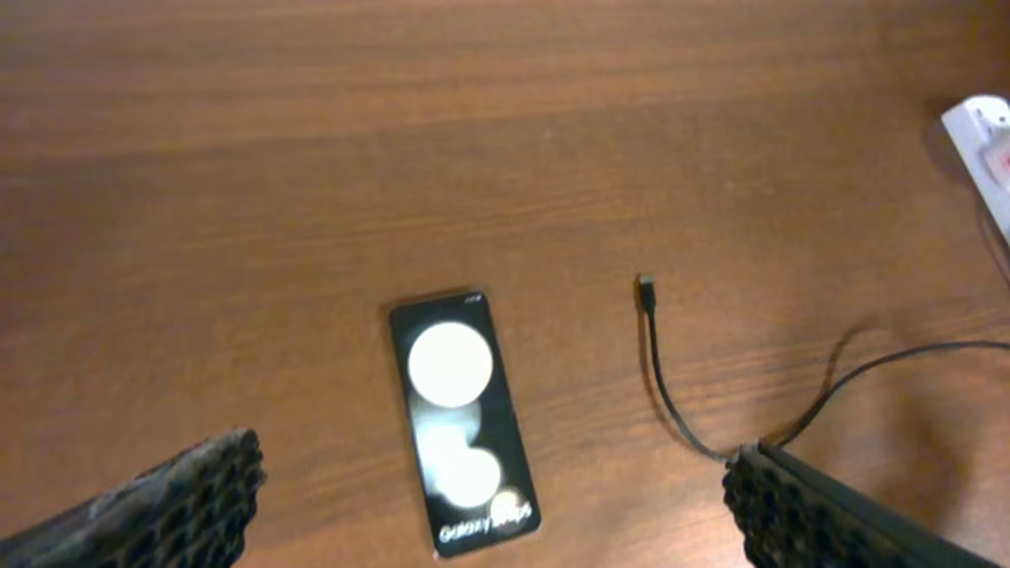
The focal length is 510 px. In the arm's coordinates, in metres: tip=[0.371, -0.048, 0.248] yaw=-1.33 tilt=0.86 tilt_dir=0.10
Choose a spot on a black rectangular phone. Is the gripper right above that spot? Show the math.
Black rectangular phone: pixel (482, 505)
Spot straight below the gripper: (441, 485)
Error right in the image ≈ 0.026 m
Error up in the image ≈ -0.012 m
Image right, in the arm's axes = (cos(yaw), sin(yaw)) = (cos(-1.33), sin(-1.33)) = (0.238, -0.971)
Image up, in the arm's axes = (-sin(yaw), cos(yaw)) = (0.971, 0.238)
Move = error right × image right + error up × image up = 0.026 × (0.238, -0.971) + (-0.012) × (0.971, 0.238) = (-0.005, -0.028) m
Target = tip + move = (0.371, -0.048) + (-0.005, -0.028) = (0.366, -0.076) m
Length of the move = √((-0.005)² + (-0.028)²) = 0.028 m
Lined up (within 0.02 m)? 0.028 ≥ 0.02, so no
